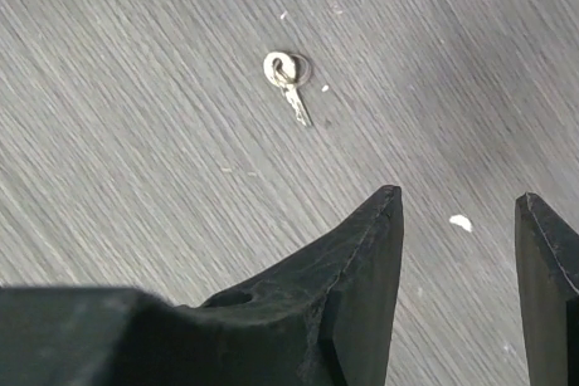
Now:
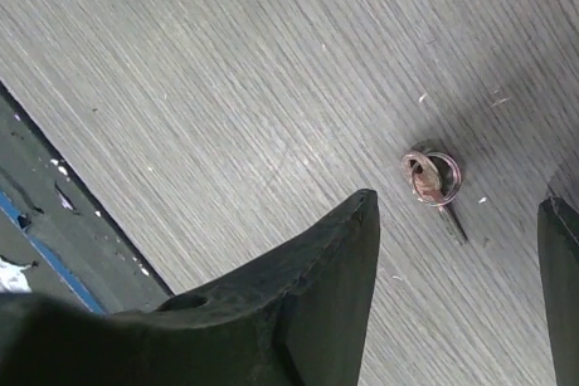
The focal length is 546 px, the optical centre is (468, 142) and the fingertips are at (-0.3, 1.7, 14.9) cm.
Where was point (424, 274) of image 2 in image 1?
[276, 164]
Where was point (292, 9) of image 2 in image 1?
out of view
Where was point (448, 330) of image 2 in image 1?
[294, 214]
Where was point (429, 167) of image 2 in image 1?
[288, 62]
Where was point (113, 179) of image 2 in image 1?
out of view
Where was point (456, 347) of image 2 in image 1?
[300, 231]
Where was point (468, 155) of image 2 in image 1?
[314, 53]
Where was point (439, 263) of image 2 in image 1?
[289, 150]
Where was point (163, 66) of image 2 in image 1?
[45, 7]
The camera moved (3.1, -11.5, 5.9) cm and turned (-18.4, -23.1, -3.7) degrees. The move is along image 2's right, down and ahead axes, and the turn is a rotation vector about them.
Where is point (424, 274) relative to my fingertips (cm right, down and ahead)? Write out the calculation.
In image 1: (276, 164)
Lens distortion: small
Corrected for the turn = (276, 164) rotated by (18.4, 23.1, 3.7) degrees = (507, -19)
Parallax in y = -19 - 274 = -293 px
Pixels from centre = -19 - 142 = -161 px
Depth = (focal length * move down - pixels from centre * move ahead) / parallax = (546 * (-11.5) - (-161) * 5.9) / (-293) = (-6279 - (-949.9)) / (-293) = -5329.1 / (-293) = 18.2 cm
Right of the camera = (x - centre x) * depth / focal length = (424 - 468) * 18.2 / 546 = -1.5 cm
Down from the camera = (y - centre y) * depth / focal length = (274 - 142) * 18.2 / 546 = 4.4 cm
From the fingertips = (right, down, depth) - fingertips = (-1.5, 4.4, 18.2) - (-0.3, 1.7, 14.9) = (-1.2, 2.7, 3.3) cm
Between the fingers? no
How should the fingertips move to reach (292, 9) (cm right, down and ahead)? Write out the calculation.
In image 1: out of view, so can't triangulate
Estimated depth: about 15.6 cm
Right of the camera = (x - centre x) * depth / focal length = (292 - 468) * 15.6 / 546 = -5.0 cm
Down from the camera = (y - centre y) * depth / focal length = (9 - 142) * 15.6 / 546 = -3.8 cm
From the fingertips = (right, down, depth) - fingertips = (-5.0, -3.8, 15.6) - (-0.3, 1.7, 14.9) = (-4.7, -5.5, 0.7) cm
Between the fingers? no
